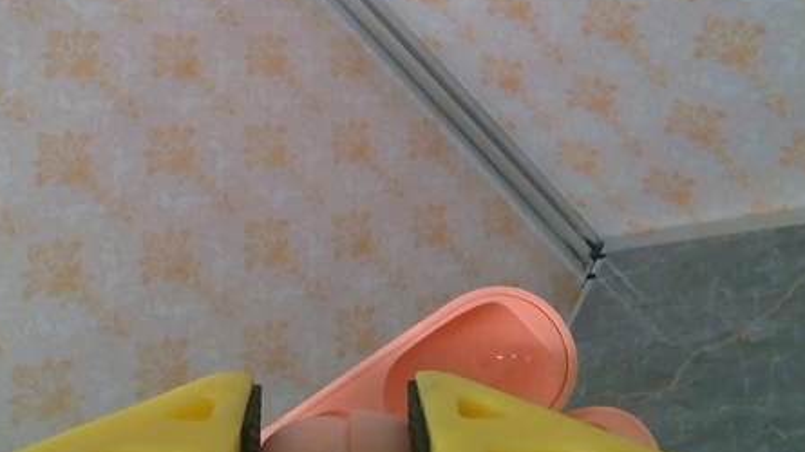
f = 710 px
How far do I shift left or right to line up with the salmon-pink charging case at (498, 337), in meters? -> Looks like 0.024 meters to the right.
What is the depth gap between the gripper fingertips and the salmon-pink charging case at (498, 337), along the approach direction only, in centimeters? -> I'd say 1.4 centimeters.
